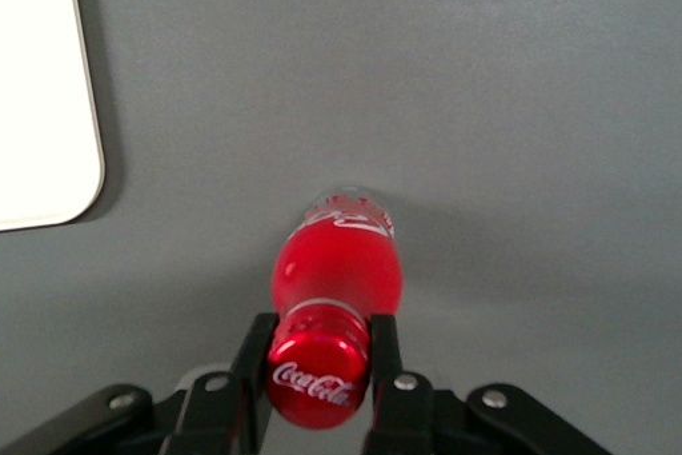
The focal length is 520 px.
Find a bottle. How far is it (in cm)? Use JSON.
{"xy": [336, 271], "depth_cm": 16.5}
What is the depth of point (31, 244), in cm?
31.3
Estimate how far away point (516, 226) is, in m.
0.302
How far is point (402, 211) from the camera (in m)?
0.303
